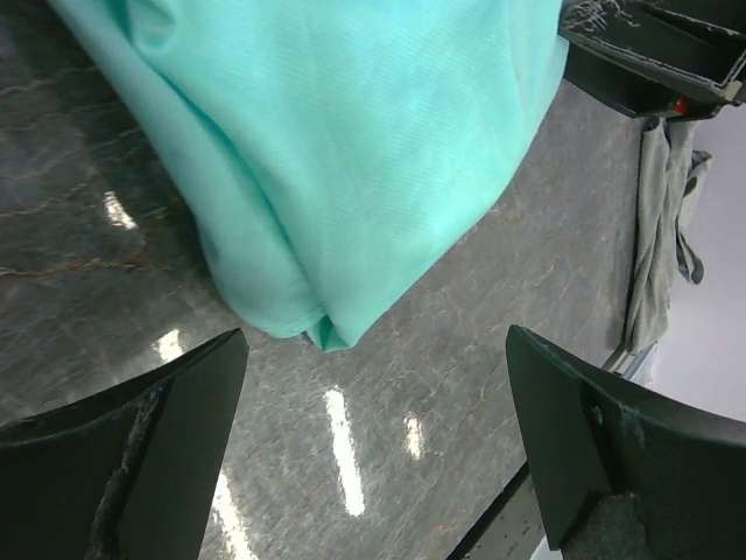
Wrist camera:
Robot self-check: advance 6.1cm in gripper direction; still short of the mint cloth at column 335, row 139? nope
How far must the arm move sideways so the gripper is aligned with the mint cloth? 1.2cm to the left
